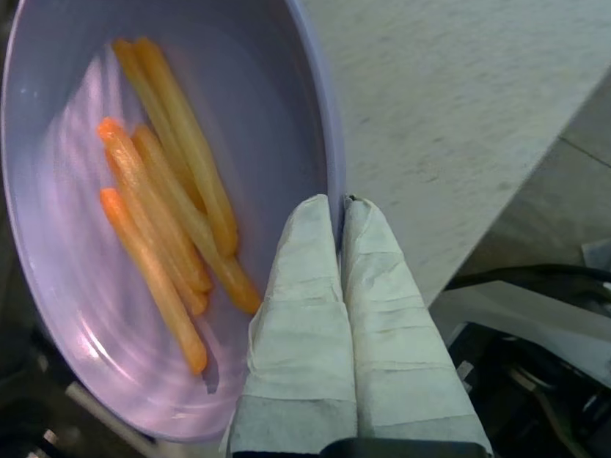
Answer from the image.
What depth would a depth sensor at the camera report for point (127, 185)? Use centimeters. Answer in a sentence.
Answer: In this image, the depth of point (127, 185) is roughly 19.6 centimetres.
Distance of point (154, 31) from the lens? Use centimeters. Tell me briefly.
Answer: From the lens, point (154, 31) is about 18.6 centimetres away.
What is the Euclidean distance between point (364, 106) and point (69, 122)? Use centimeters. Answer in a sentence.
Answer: The actual distance between point (364, 106) and point (69, 122) is close to 15.3 centimetres.
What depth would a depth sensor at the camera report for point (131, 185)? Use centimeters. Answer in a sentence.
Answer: In this image, the depth of point (131, 185) is roughly 19.5 centimetres.
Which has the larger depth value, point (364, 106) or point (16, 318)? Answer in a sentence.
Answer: As for point (364, 106) and point (16, 318), the farther away is point (16, 318).
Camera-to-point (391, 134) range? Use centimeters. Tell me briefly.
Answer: The image puts point (391, 134) at a depth of 26.7 centimetres.
